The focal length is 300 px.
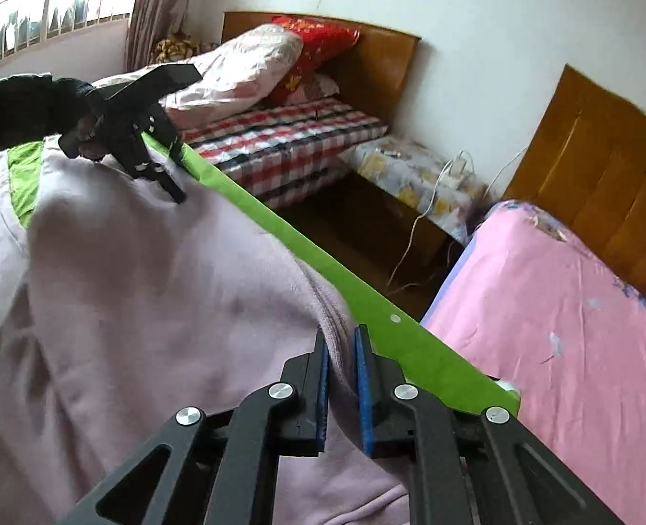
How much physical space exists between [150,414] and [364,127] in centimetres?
123.8

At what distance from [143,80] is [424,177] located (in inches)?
37.66

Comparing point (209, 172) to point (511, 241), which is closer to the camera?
point (209, 172)

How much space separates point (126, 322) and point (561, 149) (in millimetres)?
1264

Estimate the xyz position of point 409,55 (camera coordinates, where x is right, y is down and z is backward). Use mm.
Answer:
(371, -920, -1042)

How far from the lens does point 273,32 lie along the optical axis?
3.451 feet

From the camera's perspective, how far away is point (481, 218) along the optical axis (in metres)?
1.03

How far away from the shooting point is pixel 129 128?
24.5 cm

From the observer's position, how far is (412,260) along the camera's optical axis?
112.5cm

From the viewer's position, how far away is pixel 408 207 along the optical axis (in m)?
1.05

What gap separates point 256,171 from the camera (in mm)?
813

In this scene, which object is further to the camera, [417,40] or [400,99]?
[400,99]

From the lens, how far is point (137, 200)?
10.14 inches

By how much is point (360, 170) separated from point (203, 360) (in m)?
0.99

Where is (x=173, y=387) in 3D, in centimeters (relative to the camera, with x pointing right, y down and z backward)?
(-8.9, 7.4, -14.8)

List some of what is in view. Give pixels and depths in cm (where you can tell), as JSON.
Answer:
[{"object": "window", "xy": [25, 6]}, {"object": "plaid bed", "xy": [284, 141], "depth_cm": 92.0}, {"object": "green table", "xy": [414, 352], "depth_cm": 25.5}, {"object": "pink bed", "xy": [577, 328], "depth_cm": 45.8}]

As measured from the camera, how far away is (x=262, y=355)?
189 millimetres
